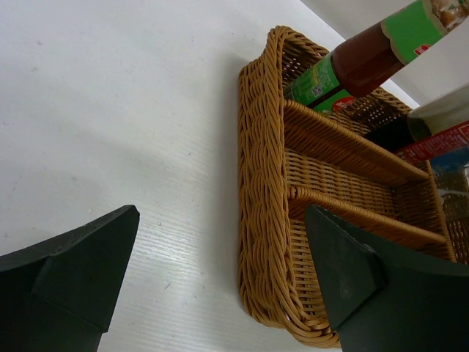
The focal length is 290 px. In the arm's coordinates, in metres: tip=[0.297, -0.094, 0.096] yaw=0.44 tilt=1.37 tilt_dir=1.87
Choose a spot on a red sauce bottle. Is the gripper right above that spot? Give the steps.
Red sauce bottle: pixel (367, 59)
Where the gripper would land: (160, 244)
Gap right in the picture ≈ 0.117 m
Gap up in the picture ≈ 0.145 m
Picture right, in the arm's axes = (cos(yaw), sin(yaw)) = (cos(0.44), sin(0.44)) = (0.905, 0.426)
Picture up, in the arm's axes = (-sin(yaw), cos(yaw)) = (-0.426, 0.905)
Move = gap right × picture right + gap up × picture up = 0.117 × (0.905, 0.426) + 0.145 × (-0.426, 0.905) = (0.044, 0.181) m
New position = tip + move = (0.297, -0.094) + (0.044, 0.181) = (0.341, 0.087) m
Distance to move = √(0.044² + 0.181²) = 0.186 m
Lined up (within 0.02 m)? 0.186 ≥ 0.02, so no
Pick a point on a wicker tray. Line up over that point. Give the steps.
Wicker tray: pixel (303, 158)
Where the gripper would land: (160, 244)
Gap right in the picture ≈ 0.152 m
Gap up in the picture ≈ 0.113 m
Picture right, in the arm's axes = (cos(yaw), sin(yaw)) = (cos(0.44), sin(0.44)) = (0.905, 0.426)
Picture up, in the arm's axes = (-sin(yaw), cos(yaw)) = (-0.426, 0.905)
Move = gap right × picture right + gap up × picture up = 0.152 × (0.905, 0.426) + 0.113 × (-0.426, 0.905) = (0.089, 0.167) m
New position = tip + move = (0.297, -0.094) + (0.089, 0.167) = (0.386, 0.073) m
Distance to move = √(0.089² + 0.167²) = 0.189 m
Lined up before moving (within 0.02 m)? 0.189 ≥ 0.02, so no
